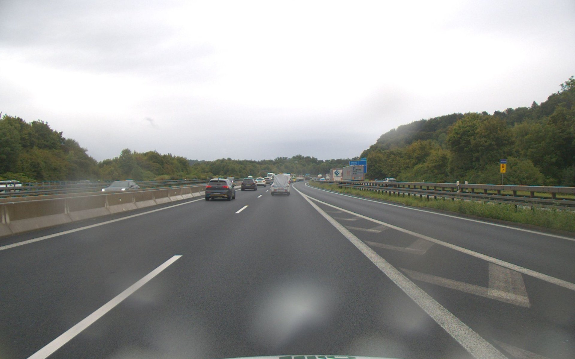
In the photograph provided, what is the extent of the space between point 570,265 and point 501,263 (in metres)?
1.20

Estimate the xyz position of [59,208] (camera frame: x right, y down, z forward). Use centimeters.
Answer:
(-733, 95, 1525)

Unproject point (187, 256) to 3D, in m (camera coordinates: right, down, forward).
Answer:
(-2.08, 1.50, 9.55)

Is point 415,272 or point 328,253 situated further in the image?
point 328,253

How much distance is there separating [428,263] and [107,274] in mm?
5673

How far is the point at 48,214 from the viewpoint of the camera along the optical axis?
14622mm

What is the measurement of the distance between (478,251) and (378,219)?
802 cm

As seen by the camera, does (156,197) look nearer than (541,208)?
No

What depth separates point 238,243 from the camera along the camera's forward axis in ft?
37.3

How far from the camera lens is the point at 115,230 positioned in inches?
552

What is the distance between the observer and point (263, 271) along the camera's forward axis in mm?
8099

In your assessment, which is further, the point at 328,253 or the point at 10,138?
the point at 10,138

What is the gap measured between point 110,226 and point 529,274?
39.0 ft

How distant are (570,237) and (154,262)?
11.0 m

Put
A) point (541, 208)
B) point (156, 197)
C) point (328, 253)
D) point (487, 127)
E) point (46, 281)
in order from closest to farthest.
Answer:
point (46, 281) → point (328, 253) → point (541, 208) → point (156, 197) → point (487, 127)

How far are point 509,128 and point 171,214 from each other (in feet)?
165

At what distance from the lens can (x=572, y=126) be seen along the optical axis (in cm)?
6457

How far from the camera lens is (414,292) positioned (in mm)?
6526

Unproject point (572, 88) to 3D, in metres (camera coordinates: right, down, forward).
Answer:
(38.07, -11.48, 65.76)

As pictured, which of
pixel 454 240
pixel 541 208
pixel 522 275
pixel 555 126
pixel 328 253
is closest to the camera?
pixel 522 275

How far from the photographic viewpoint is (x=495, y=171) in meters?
56.1

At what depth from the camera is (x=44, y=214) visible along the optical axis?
14.3 metres

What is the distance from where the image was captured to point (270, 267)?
8.50 m
